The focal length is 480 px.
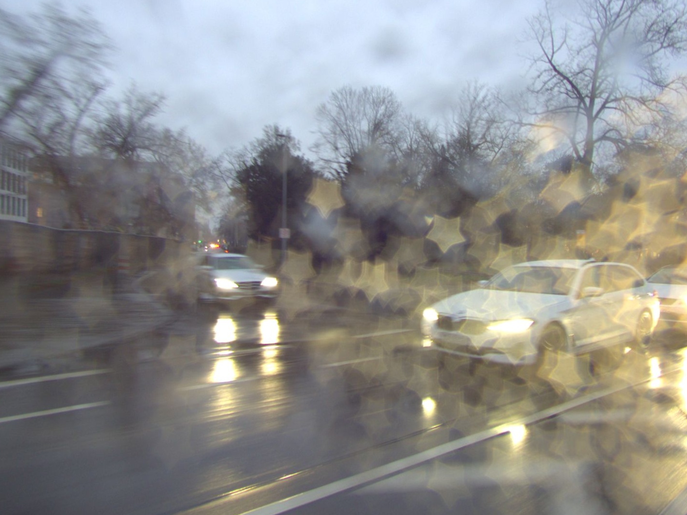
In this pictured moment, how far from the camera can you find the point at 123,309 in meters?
12.0

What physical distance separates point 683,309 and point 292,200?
34747mm

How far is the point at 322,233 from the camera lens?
1250 inches

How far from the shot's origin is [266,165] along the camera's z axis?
4259 cm

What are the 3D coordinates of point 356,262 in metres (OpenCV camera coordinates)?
(0.88, 0.30, 31.33)

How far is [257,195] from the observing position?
142 ft

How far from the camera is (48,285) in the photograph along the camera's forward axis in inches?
670

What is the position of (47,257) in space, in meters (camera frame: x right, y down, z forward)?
(-11.15, -0.01, 17.88)

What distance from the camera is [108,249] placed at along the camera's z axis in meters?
29.0

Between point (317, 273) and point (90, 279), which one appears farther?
point (317, 273)

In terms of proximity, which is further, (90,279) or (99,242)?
(99,242)

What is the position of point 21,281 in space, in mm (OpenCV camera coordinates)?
(-10479, 753, 15483)

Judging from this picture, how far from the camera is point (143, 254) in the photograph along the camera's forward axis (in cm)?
3805

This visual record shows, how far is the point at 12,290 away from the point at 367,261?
17.2 meters

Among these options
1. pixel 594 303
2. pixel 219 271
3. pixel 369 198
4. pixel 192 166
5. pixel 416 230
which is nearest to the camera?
pixel 594 303

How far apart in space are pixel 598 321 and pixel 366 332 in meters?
4.01

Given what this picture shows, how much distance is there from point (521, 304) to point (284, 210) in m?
36.3

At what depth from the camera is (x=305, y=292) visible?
96.3ft

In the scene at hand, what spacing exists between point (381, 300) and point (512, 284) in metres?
20.4

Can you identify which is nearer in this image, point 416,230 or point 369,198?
point 369,198

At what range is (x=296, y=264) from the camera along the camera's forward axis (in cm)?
2967

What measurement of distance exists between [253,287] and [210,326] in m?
4.40

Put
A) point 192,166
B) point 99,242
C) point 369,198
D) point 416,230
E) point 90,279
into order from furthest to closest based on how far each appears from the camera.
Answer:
1. point 192,166
2. point 416,230
3. point 369,198
4. point 99,242
5. point 90,279
